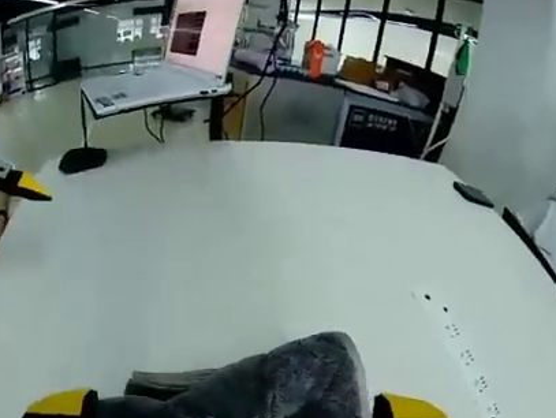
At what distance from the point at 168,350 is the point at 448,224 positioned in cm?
57.1

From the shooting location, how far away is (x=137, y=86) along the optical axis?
0.500 metres

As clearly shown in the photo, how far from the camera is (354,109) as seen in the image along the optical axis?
2.025 m

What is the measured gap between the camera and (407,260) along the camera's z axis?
1.314 feet

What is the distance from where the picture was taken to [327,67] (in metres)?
2.359

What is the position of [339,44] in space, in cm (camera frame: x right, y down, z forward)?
(115.0, -291.5, 437.6)

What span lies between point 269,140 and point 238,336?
189.2 cm

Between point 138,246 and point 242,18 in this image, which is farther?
point 242,18

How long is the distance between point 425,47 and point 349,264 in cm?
379.8

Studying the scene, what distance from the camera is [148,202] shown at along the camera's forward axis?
1.302 feet

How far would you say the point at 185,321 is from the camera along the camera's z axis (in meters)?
0.248

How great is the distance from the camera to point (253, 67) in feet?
5.939

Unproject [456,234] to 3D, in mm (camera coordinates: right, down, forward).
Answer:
(373, 35, 512)

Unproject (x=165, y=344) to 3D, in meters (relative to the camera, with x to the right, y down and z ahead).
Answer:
(-0.099, 0.121, 0.222)

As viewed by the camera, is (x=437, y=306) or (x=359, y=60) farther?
(x=359, y=60)

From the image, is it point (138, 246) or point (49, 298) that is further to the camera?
point (138, 246)

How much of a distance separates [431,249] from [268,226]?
11.18 inches

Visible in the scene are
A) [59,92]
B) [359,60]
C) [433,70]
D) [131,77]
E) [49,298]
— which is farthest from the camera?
[59,92]

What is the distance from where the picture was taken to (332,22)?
4.400 m

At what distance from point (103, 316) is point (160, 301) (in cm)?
6.3

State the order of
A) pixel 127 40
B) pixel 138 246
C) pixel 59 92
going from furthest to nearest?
pixel 127 40 > pixel 59 92 > pixel 138 246

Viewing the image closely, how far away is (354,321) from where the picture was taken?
0.948ft

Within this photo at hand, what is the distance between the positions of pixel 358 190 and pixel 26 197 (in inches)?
21.29
